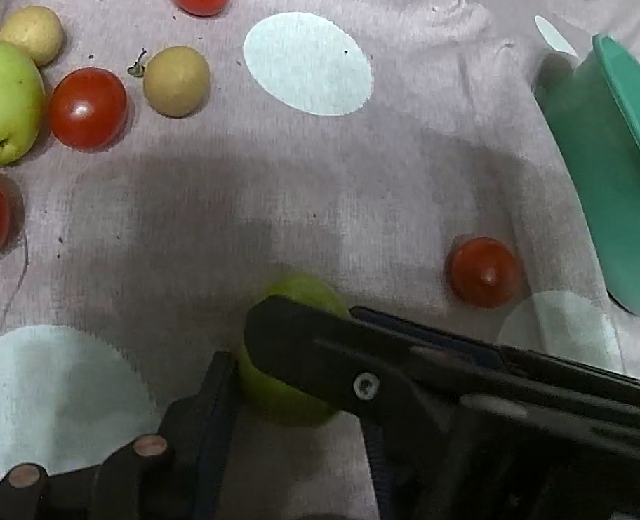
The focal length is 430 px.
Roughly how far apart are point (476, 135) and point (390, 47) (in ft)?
0.226

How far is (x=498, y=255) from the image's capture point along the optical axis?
0.534 feet

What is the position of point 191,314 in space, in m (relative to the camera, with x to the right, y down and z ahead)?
(-0.039, 0.016, 0.126)

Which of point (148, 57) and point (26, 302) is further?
point (148, 57)

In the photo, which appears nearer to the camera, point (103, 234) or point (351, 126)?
point (103, 234)

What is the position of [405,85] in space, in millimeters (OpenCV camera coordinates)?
(45, -91, 210)

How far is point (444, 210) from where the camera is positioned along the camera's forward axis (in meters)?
0.184

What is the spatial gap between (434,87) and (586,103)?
90mm

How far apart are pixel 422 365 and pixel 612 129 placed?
0.633 feet

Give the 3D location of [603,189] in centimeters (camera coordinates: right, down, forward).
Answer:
(15.0, -3.7, 19.0)

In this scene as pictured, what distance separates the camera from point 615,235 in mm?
192

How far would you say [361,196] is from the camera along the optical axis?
0.170 m

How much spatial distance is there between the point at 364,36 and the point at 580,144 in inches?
5.24

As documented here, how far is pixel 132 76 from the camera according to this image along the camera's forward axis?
14.7 centimetres

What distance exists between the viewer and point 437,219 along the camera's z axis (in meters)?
0.181

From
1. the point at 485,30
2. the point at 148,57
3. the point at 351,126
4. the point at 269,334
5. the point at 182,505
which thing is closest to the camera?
the point at 182,505

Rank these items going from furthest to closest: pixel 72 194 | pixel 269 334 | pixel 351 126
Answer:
pixel 351 126, pixel 72 194, pixel 269 334

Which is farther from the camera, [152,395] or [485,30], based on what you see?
[485,30]

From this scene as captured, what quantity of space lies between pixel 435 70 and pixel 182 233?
166 millimetres

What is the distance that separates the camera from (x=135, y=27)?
15.6 centimetres

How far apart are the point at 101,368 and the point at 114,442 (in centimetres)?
2.2

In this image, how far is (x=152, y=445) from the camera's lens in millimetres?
74

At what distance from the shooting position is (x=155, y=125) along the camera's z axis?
5.66 inches
